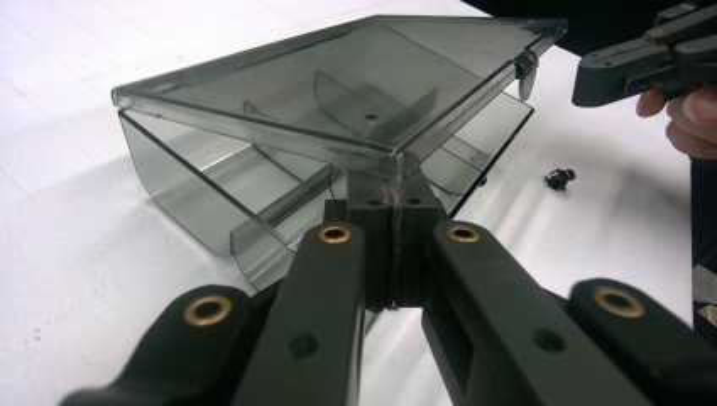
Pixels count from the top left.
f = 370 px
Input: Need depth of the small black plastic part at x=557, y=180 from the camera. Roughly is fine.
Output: Depth: 246 millimeters.
